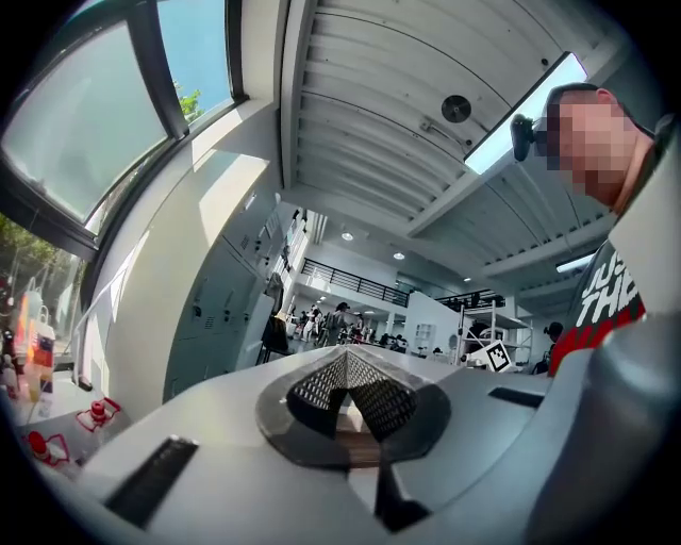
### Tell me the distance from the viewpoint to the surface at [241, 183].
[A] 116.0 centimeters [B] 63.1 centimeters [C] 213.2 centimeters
[B]

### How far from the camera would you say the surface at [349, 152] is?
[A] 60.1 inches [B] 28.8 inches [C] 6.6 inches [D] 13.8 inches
[A]

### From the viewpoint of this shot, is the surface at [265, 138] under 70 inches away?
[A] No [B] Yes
[B]

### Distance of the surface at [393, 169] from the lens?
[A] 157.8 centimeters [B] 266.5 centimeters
[A]

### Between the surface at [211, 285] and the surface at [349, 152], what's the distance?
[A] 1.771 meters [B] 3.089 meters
[A]

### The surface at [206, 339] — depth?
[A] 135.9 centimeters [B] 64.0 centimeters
[B]

